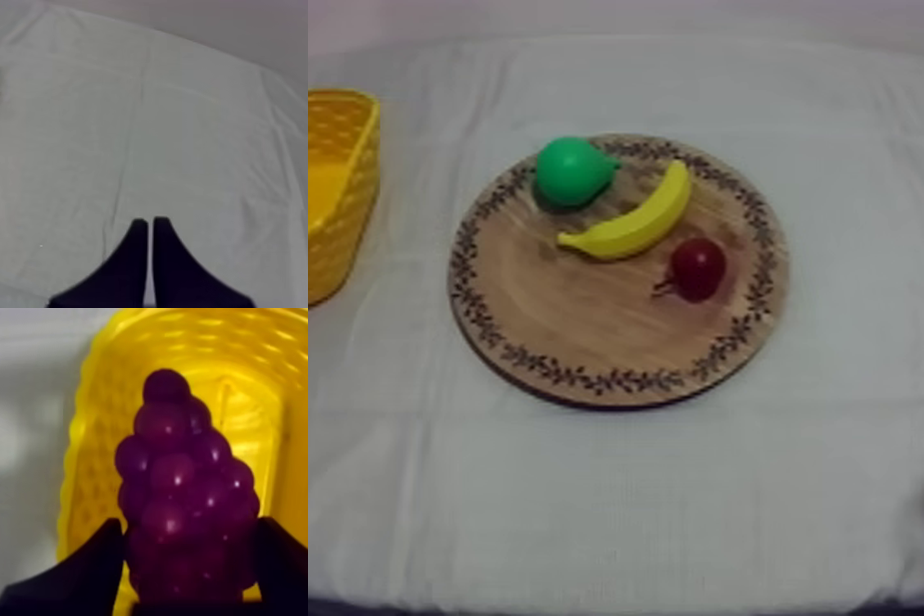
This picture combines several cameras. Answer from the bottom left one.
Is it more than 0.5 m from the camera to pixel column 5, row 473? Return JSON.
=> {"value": false}
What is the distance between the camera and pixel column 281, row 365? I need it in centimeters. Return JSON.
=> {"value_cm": 23.7}
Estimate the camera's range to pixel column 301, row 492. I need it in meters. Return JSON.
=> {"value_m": 0.247}
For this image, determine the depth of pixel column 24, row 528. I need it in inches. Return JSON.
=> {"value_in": 11.6}
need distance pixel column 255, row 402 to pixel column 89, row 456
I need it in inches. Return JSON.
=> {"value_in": 6.5}
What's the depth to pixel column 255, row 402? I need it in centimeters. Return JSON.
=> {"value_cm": 27.4}
